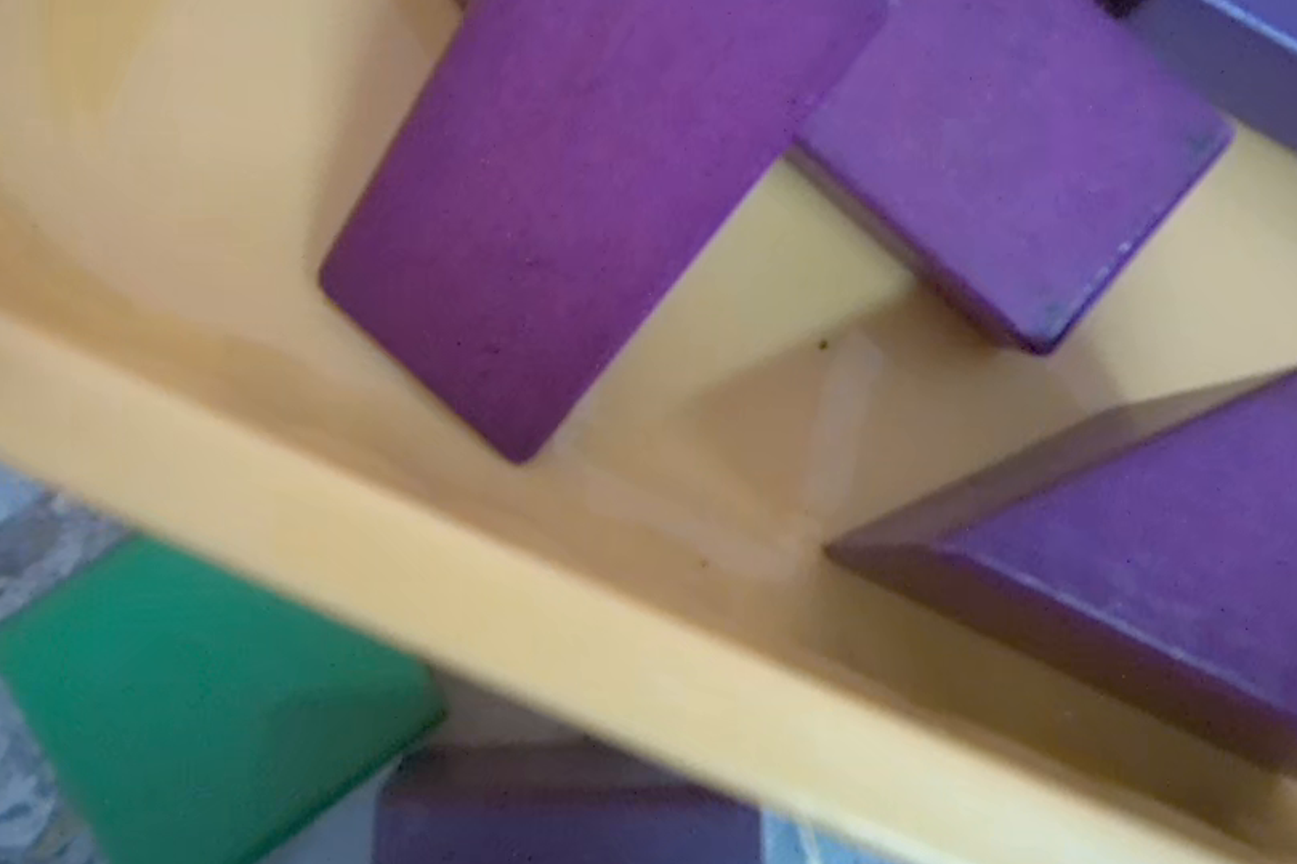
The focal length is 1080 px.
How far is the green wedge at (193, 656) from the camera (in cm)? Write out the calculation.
Physical size ~ 2.9 cm
Edge pixels: (119, 544), (307, 826)
Apparent size = sqrt((307 - 119)**2 + (826 - 544)**2) = 339 px
Depth = focal length * physical size / apparent size = 1080 * 2.9 / 339 = 9.2 cm
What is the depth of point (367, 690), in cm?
9.7
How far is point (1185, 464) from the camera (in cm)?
9.2
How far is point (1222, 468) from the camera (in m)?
0.093
